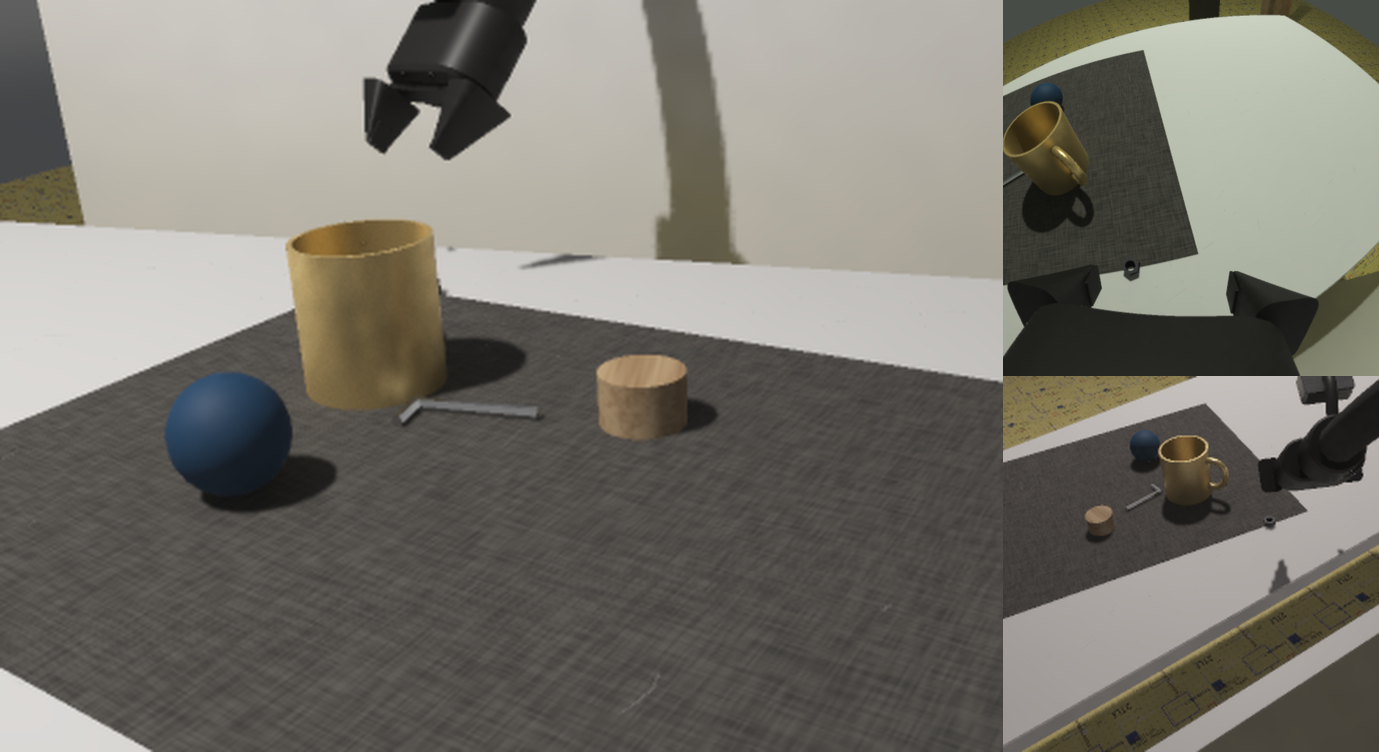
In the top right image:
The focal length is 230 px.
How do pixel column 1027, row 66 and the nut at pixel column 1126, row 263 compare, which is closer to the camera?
The nut at pixel column 1126, row 263 is nearer the lens.
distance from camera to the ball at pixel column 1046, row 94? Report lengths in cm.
Depth: 27.6 centimeters.
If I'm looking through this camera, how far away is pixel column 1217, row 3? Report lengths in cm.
Close to 114.1 centimeters.
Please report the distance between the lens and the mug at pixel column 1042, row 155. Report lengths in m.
About 0.189 meters.
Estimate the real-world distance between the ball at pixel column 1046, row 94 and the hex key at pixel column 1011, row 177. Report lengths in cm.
About 13.6 centimeters apart.
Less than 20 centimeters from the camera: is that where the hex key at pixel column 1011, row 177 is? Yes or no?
No
